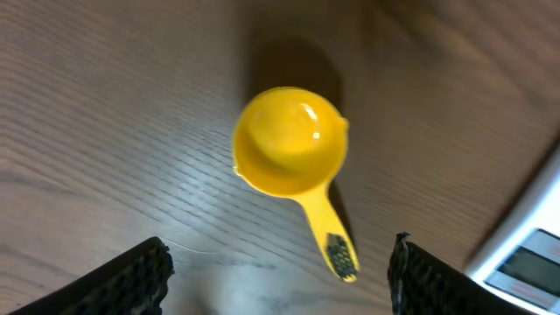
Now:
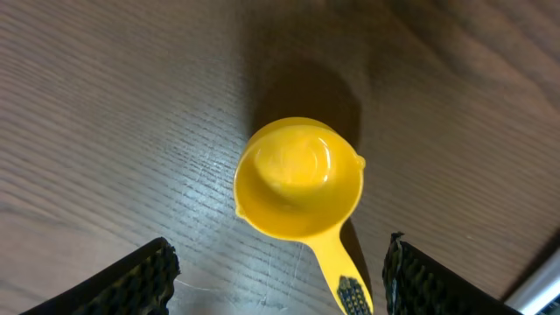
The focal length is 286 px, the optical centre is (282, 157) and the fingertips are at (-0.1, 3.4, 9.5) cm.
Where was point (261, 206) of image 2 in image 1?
[256, 167]
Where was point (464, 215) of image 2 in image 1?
[433, 178]
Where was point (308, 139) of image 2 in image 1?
[297, 107]
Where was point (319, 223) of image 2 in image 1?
[308, 182]
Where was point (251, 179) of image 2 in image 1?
[246, 143]
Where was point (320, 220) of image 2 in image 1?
[309, 180]
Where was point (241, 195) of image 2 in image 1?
[238, 155]
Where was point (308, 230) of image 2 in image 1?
[298, 188]
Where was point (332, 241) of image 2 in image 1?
[320, 198]
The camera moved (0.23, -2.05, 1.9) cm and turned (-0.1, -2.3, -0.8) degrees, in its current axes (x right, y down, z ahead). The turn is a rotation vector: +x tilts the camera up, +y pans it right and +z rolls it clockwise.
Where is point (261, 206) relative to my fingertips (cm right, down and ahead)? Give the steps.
In image 1: (256, 167)
Lens distortion: small
Corrected for the turn = (256, 167) rotated by (0.1, 2.3, 0.8) degrees = (267, 166)
Parallax in y = 166 - 206 = -40 px
Pixels from centre = 166 - 157 = 9 px
Depth = (focal length * move down - pixels from centre * move ahead) / parallax = (286 * (-2.05) - 9 * 1.9) / (-40) = (-586.3 - 17.1) / (-40) = -603.4 / (-40) = 15.1 cm
Right of the camera = (x - centre x) * depth / focal length = (261 - 282) * 15.1 / 286 = -1.1 cm
Down from the camera = (y - centre y) * depth / focal length = (206 - 157) * 15.1 / 286 = 2.6 cm
Offset = (right, down, depth) - fingertips = (-1.1, 2.6, 15.1) - (-0.1, 3.4, 9.5) = (-1.0, -0.8, 5.6) cm
If I closed now, would that point be between the fingertips? no
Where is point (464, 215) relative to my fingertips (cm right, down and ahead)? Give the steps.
In image 1: (433, 178)
Lens distortion: small
Corrected for the turn = (433, 178) rotated by (0.1, 2.3, 0.8) degrees = (448, 180)
Parallax in y = 180 - 215 = -35 px
Pixels from centre = 180 - 157 = 23 px
Depth = (focal length * move down - pixels from centre * move ahead) / parallax = (286 * (-2.05) - 23 * 1.9) / (-35) = (-586.3 - 43.7) / (-35) = -630 / (-35) = 18.0 cm
Right of the camera ~ 11.6 cm
Down from the camera ~ 3.7 cm
Offset = (right, down, depth) - fingertips = (11.6, 3.7, 18.0) - (-0.1, 3.4, 9.5) = (11.7, 0.3, 8.5) cm
If I closed now, would that point be between the fingertips? no
